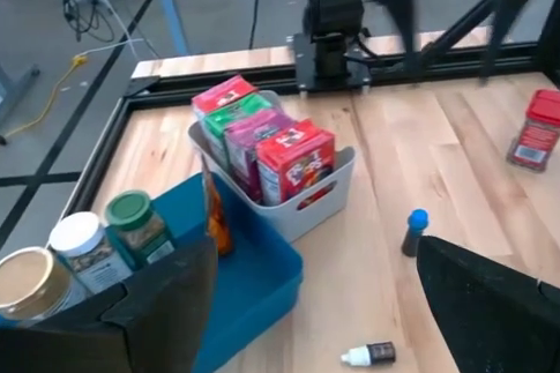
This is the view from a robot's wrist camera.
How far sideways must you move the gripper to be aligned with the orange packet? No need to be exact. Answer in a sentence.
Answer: The off-center distance of the orange packet from the gripper centerline is 86 millimeters to the left.
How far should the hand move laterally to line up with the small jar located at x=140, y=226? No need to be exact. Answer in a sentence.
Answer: The lateral move that lines the hand up with the small jar located at x=140, y=226 is 151 millimeters to the left.
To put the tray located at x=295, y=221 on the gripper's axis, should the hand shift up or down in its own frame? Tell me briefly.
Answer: Move down.
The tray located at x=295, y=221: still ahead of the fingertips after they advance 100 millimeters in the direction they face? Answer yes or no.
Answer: yes
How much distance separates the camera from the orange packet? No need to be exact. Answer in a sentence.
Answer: The estimated depth of the orange packet from the camera is 408 millimeters.
